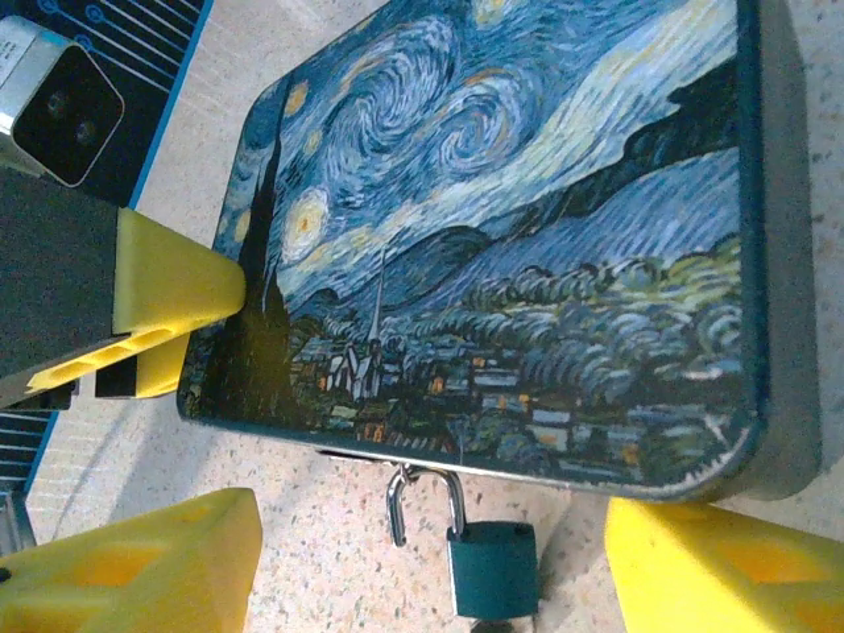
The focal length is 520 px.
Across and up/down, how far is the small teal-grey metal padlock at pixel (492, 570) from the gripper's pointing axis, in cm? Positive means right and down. [+1.7, +4.8]
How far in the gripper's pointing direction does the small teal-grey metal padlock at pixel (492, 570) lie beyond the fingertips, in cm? 2.6
